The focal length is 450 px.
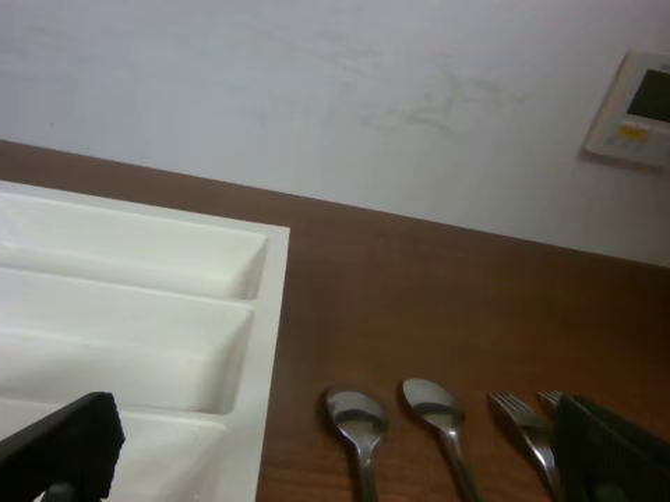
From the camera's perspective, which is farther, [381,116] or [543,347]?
[381,116]

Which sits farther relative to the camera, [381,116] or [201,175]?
[201,175]

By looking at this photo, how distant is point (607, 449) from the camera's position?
0.250 ft

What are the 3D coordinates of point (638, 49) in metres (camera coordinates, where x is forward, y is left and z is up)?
(0.534, -0.360, 0.239)

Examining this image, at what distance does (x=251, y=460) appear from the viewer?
215 mm

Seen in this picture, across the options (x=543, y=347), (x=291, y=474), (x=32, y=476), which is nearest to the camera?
(x=32, y=476)

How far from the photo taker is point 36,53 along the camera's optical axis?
0.539 meters

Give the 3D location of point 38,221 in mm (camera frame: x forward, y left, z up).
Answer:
(387, 257, 26)

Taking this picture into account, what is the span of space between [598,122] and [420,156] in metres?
0.224

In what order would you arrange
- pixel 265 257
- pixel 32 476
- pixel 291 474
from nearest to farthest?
pixel 32 476 < pixel 291 474 < pixel 265 257

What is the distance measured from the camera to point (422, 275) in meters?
0.507

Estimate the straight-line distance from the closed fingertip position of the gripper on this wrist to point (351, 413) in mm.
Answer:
229

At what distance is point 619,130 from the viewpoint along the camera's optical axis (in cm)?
57.4

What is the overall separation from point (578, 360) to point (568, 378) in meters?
0.036

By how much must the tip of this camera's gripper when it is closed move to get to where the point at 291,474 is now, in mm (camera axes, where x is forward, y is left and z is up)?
(172, 25, -98)

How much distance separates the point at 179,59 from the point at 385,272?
1.168ft

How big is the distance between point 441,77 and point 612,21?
0.655 feet

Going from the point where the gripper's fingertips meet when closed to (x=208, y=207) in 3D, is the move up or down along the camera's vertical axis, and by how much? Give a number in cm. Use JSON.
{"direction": "up", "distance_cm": 8.8}

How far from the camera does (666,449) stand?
0.068 metres

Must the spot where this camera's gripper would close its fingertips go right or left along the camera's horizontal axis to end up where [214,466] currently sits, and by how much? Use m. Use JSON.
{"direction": "left", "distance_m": 0.058}

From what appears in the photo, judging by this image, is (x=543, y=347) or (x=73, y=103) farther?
(x=73, y=103)

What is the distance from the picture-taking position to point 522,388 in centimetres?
37.8

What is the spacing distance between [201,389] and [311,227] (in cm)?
28.2

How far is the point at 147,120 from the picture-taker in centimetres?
57.8

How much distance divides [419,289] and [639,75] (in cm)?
37.9

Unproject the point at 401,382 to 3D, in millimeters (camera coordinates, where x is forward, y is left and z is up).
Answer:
(354, -52, -103)

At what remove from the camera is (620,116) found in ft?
1.858
